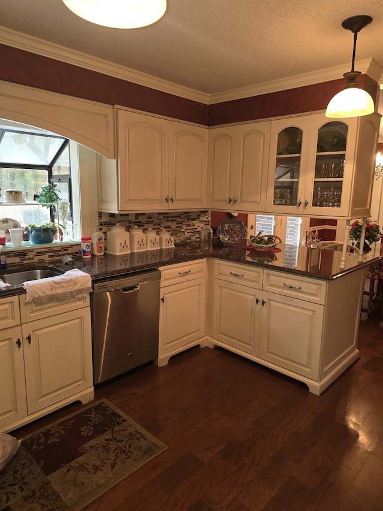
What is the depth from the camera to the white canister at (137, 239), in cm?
305.9
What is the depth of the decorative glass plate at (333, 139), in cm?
269.9
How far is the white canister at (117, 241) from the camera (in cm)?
294.9
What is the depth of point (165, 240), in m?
3.285
